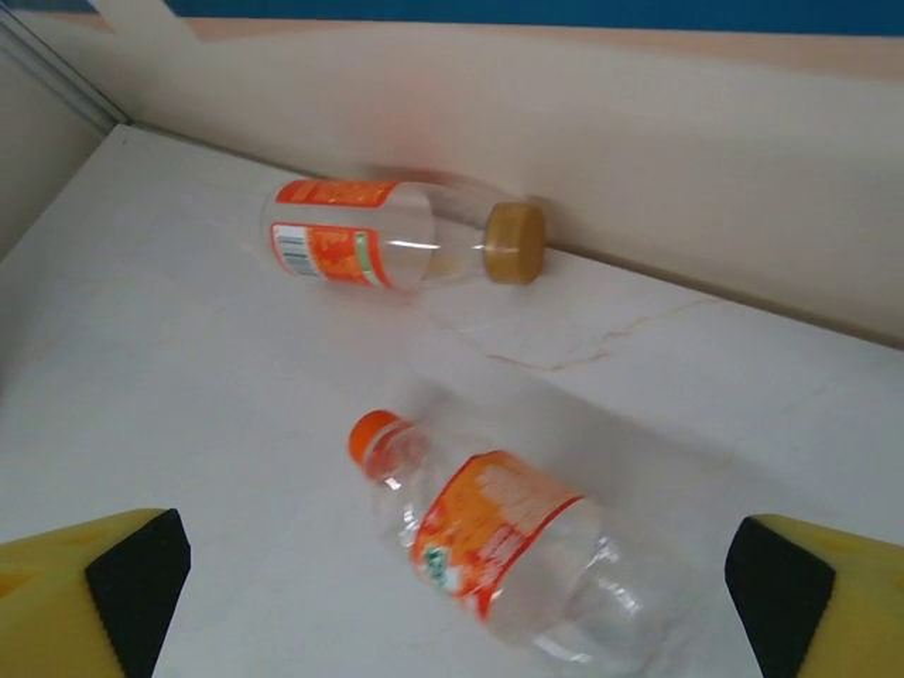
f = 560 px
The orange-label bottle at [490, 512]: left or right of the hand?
right
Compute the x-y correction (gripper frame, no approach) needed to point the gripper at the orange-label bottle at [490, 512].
right by 0.5 in, then down by 2.6 in
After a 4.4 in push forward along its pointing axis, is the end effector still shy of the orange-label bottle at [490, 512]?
nope
